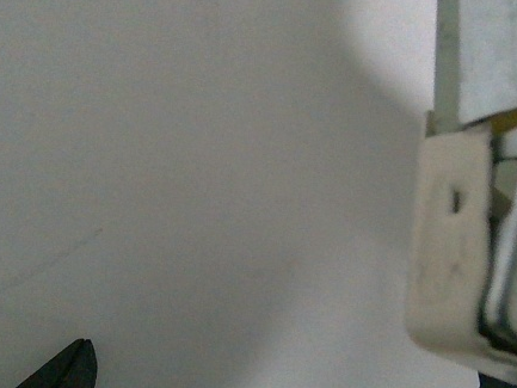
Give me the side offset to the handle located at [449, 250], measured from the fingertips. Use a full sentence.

Lining my fingers up with the handle located at [449, 250] takes a sideways move of 1.7 centimeters right.

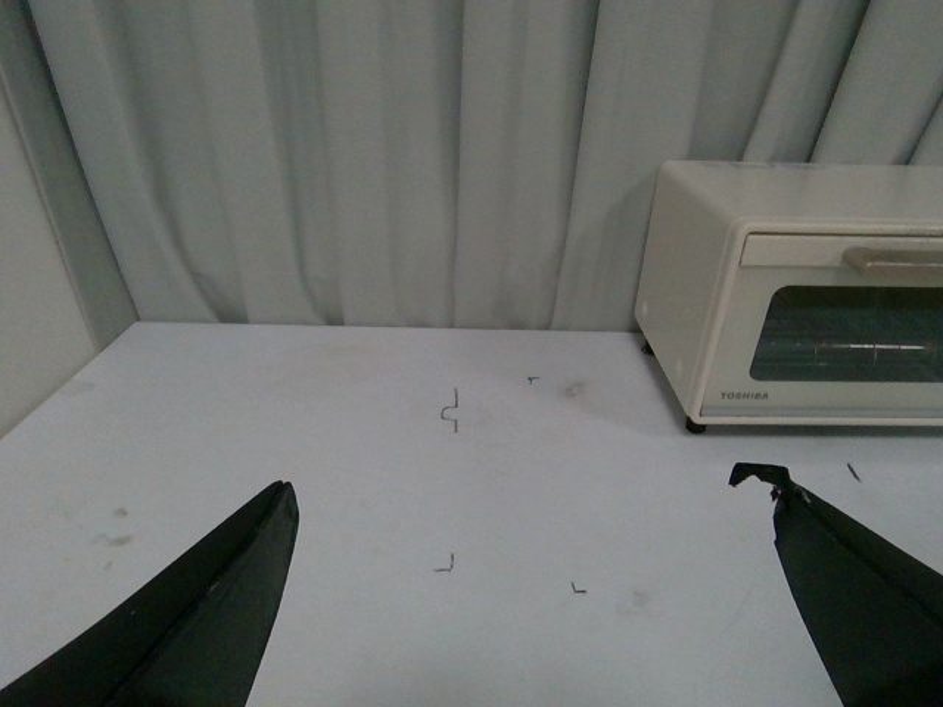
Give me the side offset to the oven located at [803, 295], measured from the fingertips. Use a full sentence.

Lining my fingers up with the oven located at [803, 295] takes a sideways move of 24.9 centimeters right.

